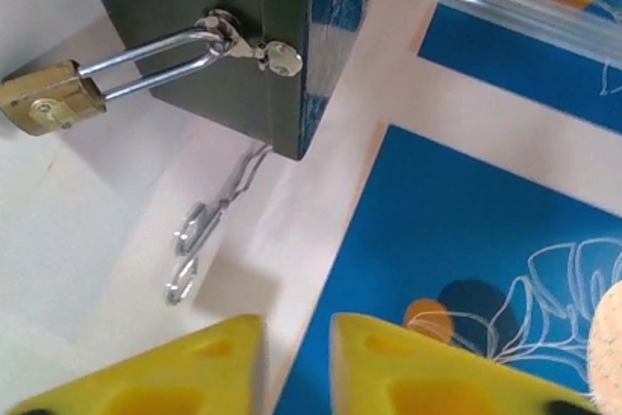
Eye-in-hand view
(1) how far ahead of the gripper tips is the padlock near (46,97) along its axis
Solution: 9.9 centimeters
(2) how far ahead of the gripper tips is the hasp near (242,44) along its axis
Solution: 12.0 centimeters
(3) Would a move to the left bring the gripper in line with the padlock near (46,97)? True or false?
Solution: True
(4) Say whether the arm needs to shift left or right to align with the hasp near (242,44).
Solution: Left
